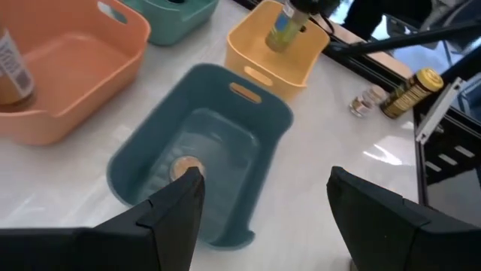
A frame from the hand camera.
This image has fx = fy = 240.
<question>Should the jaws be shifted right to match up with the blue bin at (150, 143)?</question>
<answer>no</answer>
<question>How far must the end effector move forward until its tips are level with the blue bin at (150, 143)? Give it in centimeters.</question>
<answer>The blue bin at (150, 143): 15.7 centimeters.</answer>
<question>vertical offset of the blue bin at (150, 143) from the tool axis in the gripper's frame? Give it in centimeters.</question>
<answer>It's 4.3 centimeters down in the gripper's frame.</answer>
